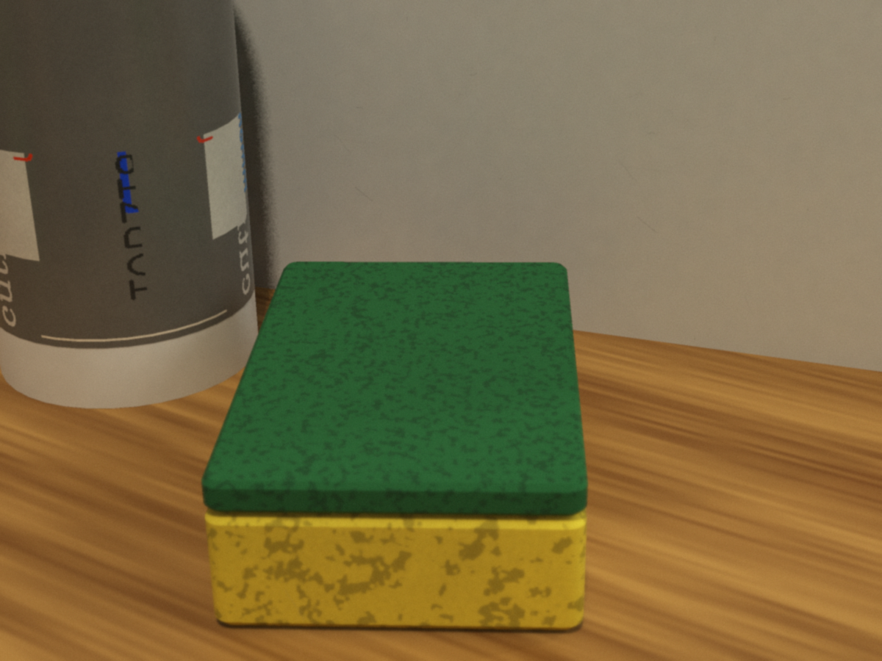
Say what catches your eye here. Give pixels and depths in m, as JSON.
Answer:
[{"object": "sponge", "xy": [404, 452], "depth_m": 0.235}]

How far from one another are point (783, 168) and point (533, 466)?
12.0cm

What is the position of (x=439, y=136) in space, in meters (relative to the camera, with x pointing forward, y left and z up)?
(0.340, 0.000, 0.048)

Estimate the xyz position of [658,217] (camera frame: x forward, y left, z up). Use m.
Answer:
(0.329, -0.052, 0.027)

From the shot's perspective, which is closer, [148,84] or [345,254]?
[148,84]

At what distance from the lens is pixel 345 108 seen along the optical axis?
0.35 meters

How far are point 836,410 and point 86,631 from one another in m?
0.17

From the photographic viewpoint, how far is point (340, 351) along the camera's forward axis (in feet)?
0.89

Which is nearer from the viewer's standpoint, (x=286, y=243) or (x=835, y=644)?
(x=835, y=644)

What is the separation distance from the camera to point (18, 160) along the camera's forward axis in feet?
0.96

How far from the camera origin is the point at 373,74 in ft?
1.11

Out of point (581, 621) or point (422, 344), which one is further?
point (422, 344)

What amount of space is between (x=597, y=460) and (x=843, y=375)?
71mm

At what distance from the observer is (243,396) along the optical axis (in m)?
0.25

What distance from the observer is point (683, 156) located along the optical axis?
0.32 metres

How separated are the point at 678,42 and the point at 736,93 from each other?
0.02 m

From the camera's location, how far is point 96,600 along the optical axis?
0.812 ft

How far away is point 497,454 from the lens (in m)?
0.23
